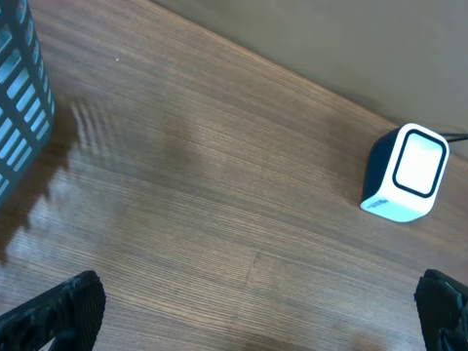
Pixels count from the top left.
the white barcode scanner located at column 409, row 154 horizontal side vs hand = right
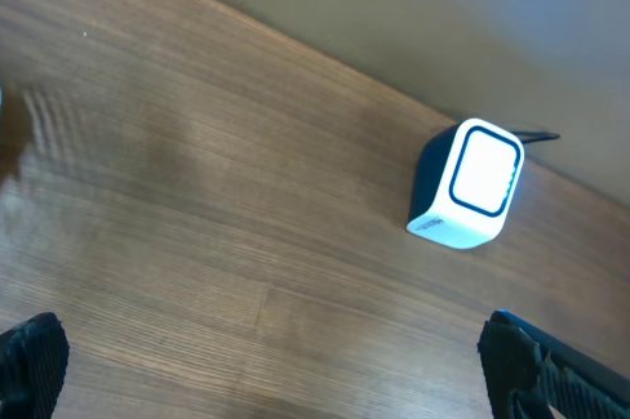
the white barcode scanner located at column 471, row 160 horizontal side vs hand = right
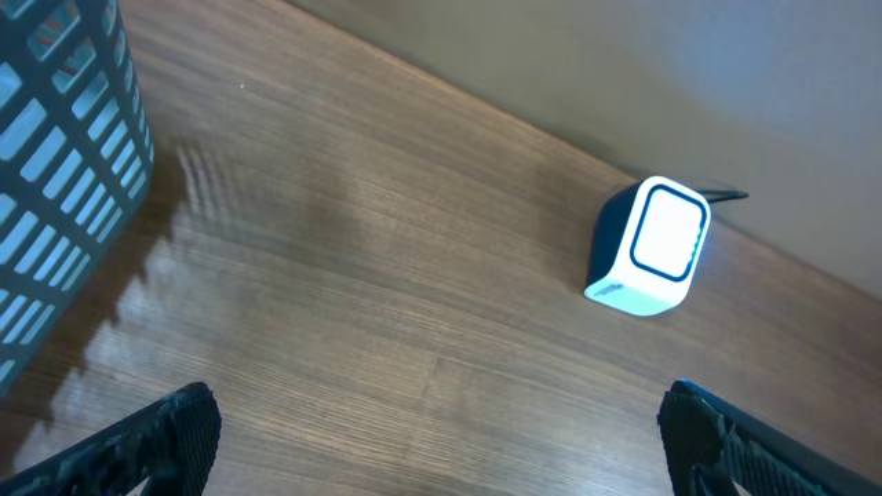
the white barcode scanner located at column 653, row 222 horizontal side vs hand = right
